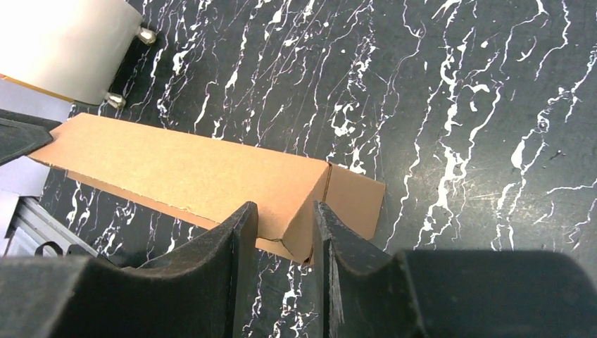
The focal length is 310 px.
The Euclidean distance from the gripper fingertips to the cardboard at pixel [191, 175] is 7.0 cm.
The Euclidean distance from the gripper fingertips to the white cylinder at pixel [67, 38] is 44.7 cm.
